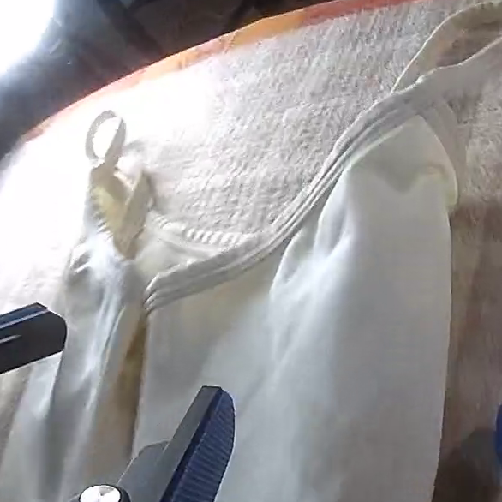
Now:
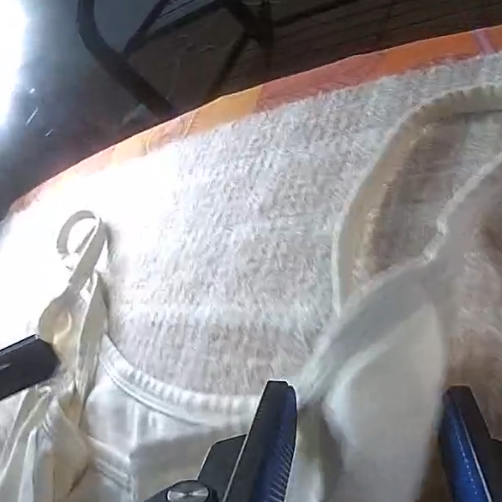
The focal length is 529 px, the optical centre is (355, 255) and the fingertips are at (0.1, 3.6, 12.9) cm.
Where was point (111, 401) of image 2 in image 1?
[162, 258]
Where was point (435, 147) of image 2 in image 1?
[469, 44]
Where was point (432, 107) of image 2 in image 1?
[467, 14]
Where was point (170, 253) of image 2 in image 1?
[218, 138]
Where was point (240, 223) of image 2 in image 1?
[291, 106]
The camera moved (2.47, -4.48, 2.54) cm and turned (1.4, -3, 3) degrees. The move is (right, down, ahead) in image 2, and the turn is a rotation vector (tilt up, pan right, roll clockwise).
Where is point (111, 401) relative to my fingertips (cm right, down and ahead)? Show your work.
In image 1: (162, 258)
Lens distortion: too large to triangulate
Depth ≈ 18.8 cm
Right of the camera ≈ -9.6 cm
Down from the camera ≈ 5.8 cm
Offset = (right, down, depth) − fingertips = (-9.6, 5.8, 18.8) − (0.1, 3.6, 12.9) = (-9.7, 2.2, 5.9) cm
If I closed now, would that point be between the fingertips? no
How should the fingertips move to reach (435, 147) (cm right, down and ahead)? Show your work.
In image 1: (469, 44)
Lens distortion: too large to triangulate
Depth ≈ 16.4 cm
Right of the camera = (x − centre x) × depth / focal length = (435 − 355) × 16.4 / 529 = 2.5 cm
Down from the camera = (y − centre y) × depth / focal length = (147 − 255) × 16.4 / 529 = -3.3 cm
Offset = (right, down, depth) − fingertips = (2.5, -3.3, 16.4) − (0.1, 3.6, 12.9) = (2.4, -6.9, 3.5) cm
If I closed now, would that point be between the fingertips? no
